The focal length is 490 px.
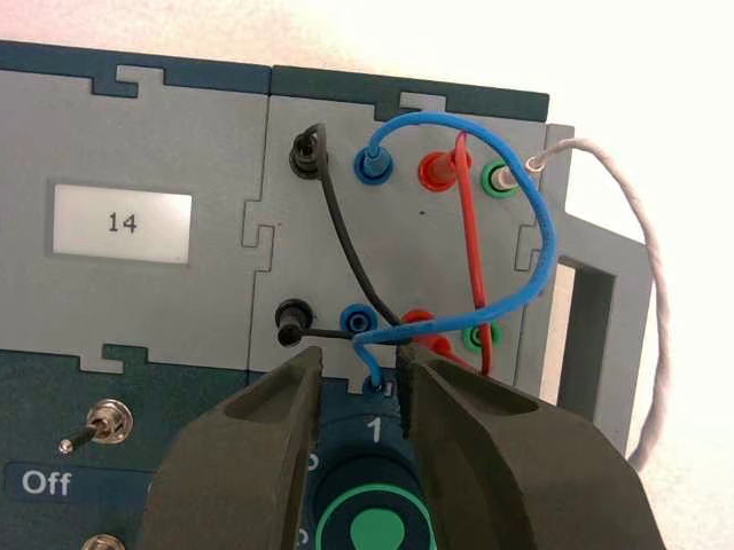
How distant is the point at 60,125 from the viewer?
0.163 metres

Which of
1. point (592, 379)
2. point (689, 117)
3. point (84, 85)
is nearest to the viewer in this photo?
point (84, 85)

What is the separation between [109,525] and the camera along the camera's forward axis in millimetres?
178

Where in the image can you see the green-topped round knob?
(376,529)

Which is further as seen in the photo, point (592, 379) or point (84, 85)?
point (592, 379)

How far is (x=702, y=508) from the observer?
234 millimetres

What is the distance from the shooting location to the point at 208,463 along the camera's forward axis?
0.071 meters

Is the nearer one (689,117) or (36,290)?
(36,290)

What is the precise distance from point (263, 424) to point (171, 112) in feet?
0.419

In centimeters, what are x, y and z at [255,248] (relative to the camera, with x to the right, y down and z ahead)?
(-4.1, -1.0, 17.4)

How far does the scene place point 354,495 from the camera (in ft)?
0.539

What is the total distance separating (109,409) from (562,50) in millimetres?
230

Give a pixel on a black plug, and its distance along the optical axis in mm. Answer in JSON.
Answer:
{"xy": [291, 321], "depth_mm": 166}

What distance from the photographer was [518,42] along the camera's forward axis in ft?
0.680

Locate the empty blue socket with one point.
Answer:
(358, 321)

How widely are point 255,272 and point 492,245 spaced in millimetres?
87

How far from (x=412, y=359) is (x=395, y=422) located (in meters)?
0.071

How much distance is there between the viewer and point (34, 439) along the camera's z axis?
0.564 feet

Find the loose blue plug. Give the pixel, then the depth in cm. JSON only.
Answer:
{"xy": [374, 382], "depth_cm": 18.0}

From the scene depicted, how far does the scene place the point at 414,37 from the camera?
200mm

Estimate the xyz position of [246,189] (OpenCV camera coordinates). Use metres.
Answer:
(-0.044, -0.031, 0.172)

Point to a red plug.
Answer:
(440, 345)
